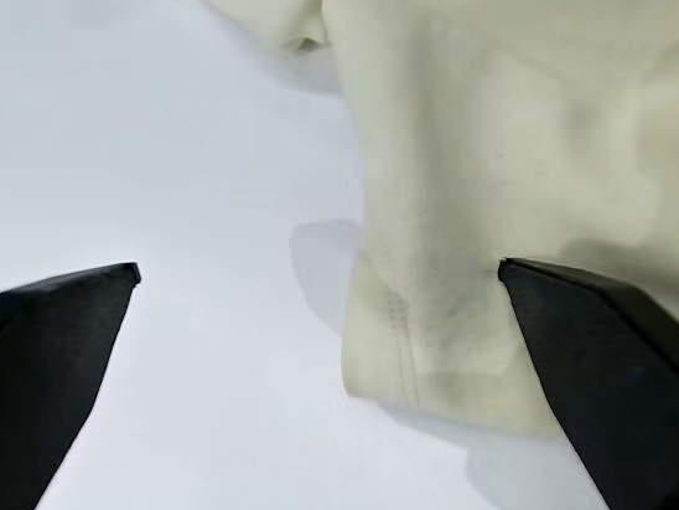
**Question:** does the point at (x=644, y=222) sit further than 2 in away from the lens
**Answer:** yes

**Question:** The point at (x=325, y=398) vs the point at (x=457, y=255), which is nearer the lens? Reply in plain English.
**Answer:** The point at (x=457, y=255) sits closer.

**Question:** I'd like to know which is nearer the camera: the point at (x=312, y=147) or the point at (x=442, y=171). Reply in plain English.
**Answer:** Should be the point at (x=442, y=171).

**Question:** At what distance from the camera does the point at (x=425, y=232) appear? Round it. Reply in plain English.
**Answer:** Estimated at 4 in.

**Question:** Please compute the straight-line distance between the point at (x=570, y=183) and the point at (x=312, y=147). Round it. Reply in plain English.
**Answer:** About 4 in apart.

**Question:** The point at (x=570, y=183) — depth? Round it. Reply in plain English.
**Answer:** It's roughly 4 in from the lens.

